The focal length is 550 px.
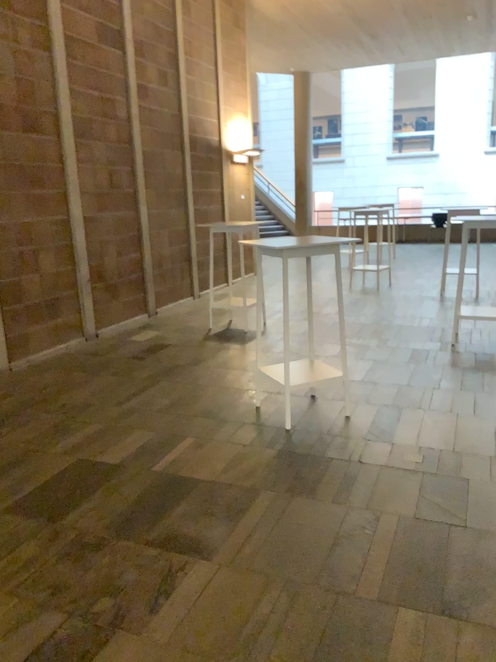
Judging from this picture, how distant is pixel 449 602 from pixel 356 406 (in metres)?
1.91

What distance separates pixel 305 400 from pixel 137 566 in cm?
193

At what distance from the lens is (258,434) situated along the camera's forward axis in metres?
3.48

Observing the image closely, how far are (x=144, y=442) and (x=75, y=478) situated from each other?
1.74ft

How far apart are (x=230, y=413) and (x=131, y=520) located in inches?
52.0

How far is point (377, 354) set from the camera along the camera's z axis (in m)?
4.89

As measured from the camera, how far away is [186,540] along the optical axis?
8.00 ft

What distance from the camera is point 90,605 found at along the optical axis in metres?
2.07

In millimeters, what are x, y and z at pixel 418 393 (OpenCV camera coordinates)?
(1248, 471, 4070)

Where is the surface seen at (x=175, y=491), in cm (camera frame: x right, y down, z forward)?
(-38, 84, 285)

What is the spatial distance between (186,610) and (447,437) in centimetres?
198

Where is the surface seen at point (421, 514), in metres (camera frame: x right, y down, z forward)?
(0.80, 0.86, 2.56)

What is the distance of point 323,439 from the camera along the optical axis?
3371 mm

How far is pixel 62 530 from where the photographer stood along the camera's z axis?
8.40 ft

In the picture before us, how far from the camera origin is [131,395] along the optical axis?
4215 millimetres

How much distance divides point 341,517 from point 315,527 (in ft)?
0.49

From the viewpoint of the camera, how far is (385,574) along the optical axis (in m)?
2.17

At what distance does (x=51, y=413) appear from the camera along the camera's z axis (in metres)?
3.91
